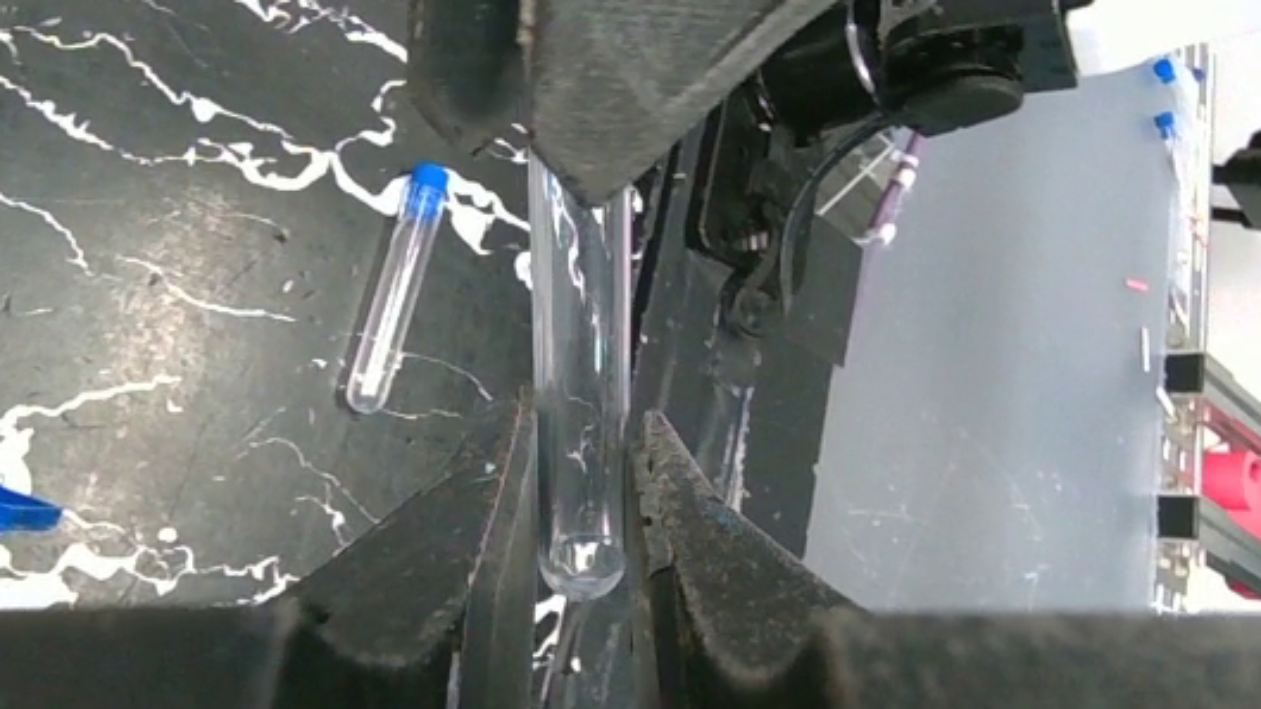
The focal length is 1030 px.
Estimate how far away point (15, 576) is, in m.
0.259
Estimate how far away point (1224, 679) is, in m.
0.032
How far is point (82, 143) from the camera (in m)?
0.281
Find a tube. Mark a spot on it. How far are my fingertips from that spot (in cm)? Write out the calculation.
Where the fingertips would meet: at (581, 420), depth ~ 14.9 cm
Tube: at (381, 341), depth ~ 33.5 cm
Ahead = object depth - fingertip depth = 33.5 - 14.9 = 18.6 cm
Right of the fingertips ~ -6.8 cm
Down from the fingertips ~ -0.4 cm
Total distance = sqrt(ahead**2 + right**2 + down**2) = sqrt(18.6**2 + (-6.8)**2 + (-0.4)**2) = 19.8 cm
